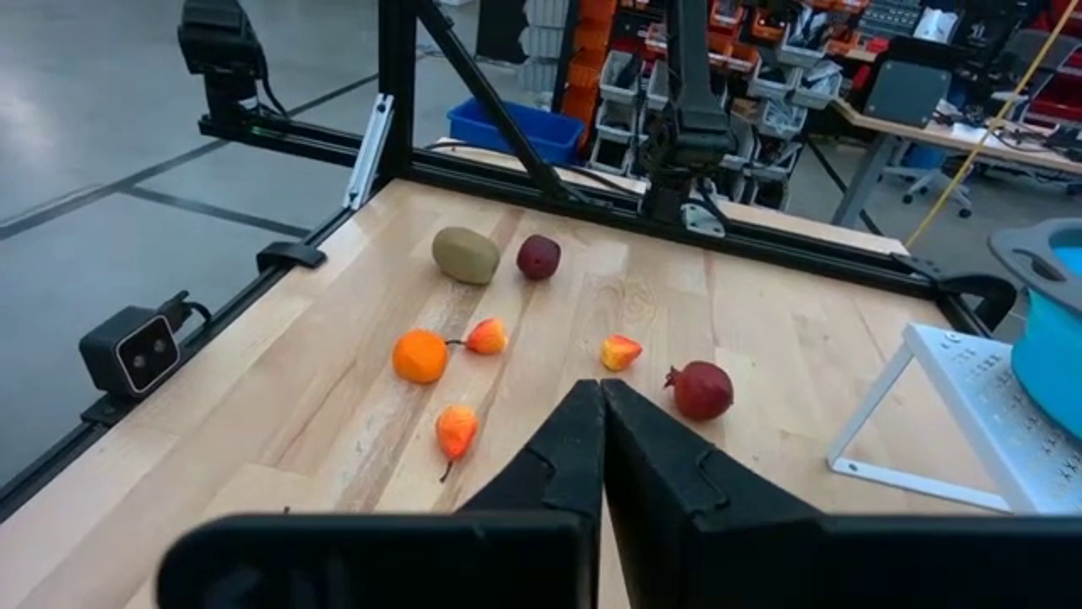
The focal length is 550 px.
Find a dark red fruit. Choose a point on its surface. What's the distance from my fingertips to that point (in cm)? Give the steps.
Where the fingertips would meet: pixel (598, 402), depth ≈ 10.9 cm
Dark red fruit: pixel (538, 252), depth ≈ 56.5 cm
Ahead = object depth - fingertip depth = 56.5 - 10.9 = 45.6 cm
Right of the fingertips ≈ -1.7 cm
Down from the fingertips ≈ -7.6 cm
Distance = √(ahead² + right² + down²) = √(45.6² + (-1.7)² + (-7.6)²) = 46.3 cm
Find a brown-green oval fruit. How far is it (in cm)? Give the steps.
Position in the image: (464, 251)
Edges: (433, 243), (496, 268)
Size in pixels = √((496 - 433)² + (268 - 243)²) = 68 px
Real size ≈ 6.8 cm
Depth = focal length × real size / size in pixels = 550 × 6.8 / 68 = 55.0 cm
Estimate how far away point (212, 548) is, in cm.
3.5
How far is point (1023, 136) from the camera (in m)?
2.138
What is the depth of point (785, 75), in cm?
200.7
